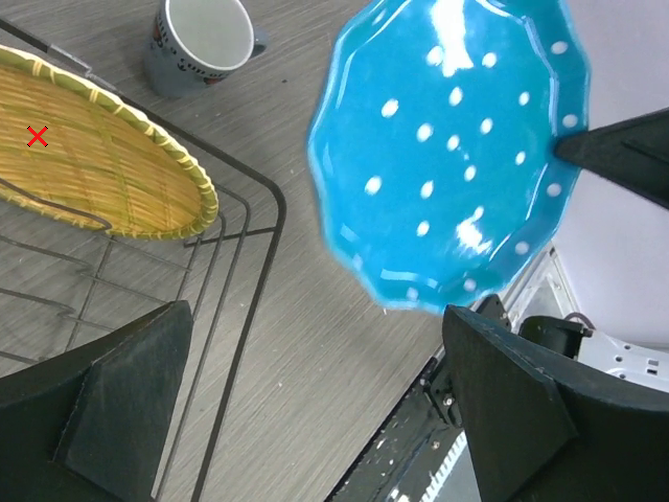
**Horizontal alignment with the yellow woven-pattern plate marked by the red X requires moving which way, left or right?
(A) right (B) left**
(B)

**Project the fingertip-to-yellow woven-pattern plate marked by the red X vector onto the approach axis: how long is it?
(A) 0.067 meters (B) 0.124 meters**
(B)

